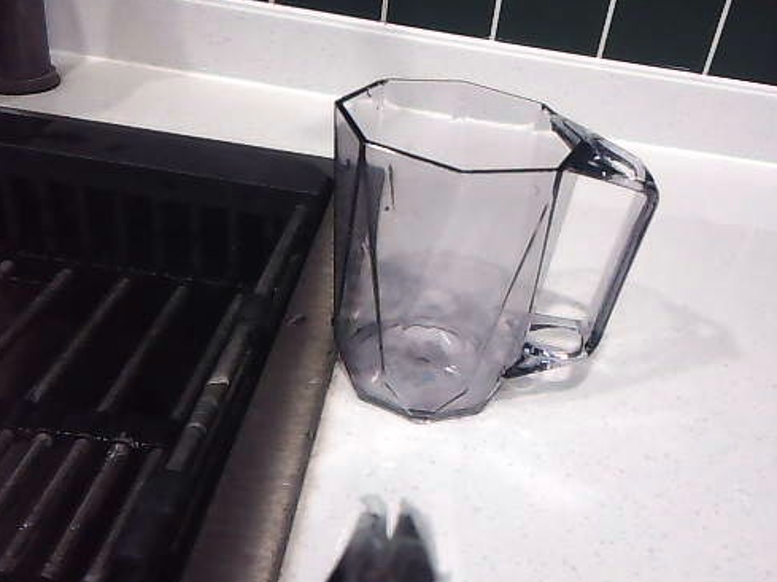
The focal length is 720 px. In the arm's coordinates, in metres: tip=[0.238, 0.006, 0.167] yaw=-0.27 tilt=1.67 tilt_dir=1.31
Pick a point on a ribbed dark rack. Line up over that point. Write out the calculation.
Ribbed dark rack: at (81, 377)
Where the gripper would land: below the image
Gap right in the image: about -0.151 m
Gap up in the image: about 0.205 m
Image right, in the arm's axes = (cos(yaw), sin(yaw)) = (cos(-0.27), sin(-0.27)) = (0.964, -0.267)
Image up, in the arm's axes = (-sin(yaw), cos(yaw)) = (0.267, 0.964)
Move = gap right * image right + gap up * image up = -0.151 * (0.964, -0.267) + 0.205 * (0.267, 0.964) = (-0.091, 0.238) m
Goal = tip + move = (0.238, 0.006) + (-0.091, 0.238) = (0.147, 0.244) m
Distance to move = sqrt((-0.091)^2 + 0.238^2) = 0.255 m
Already lined up (within 0.02 m)? 0.255 >= 0.02, so no
